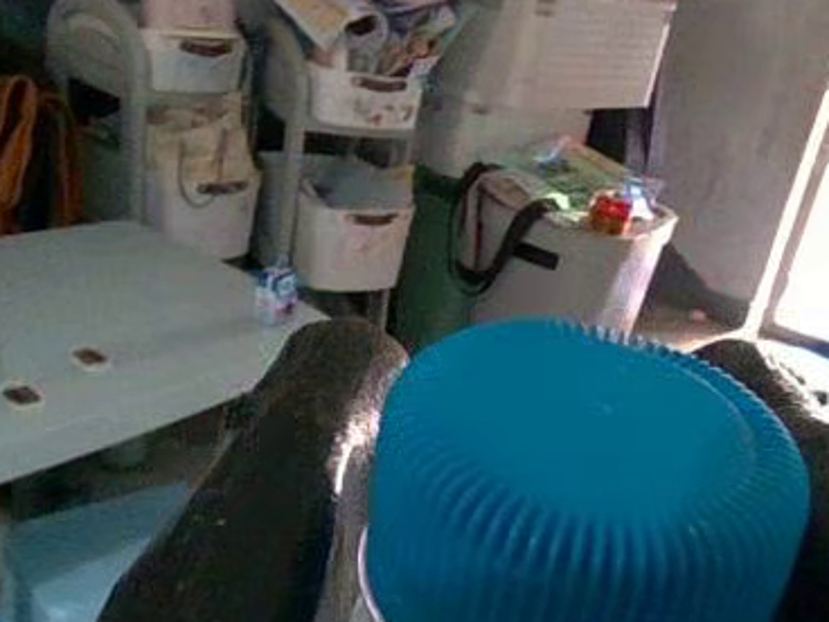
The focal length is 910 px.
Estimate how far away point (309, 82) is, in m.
1.39
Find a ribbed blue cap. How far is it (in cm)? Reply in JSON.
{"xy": [591, 501], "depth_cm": 6.0}
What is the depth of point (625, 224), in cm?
149.6
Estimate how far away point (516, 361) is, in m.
0.07
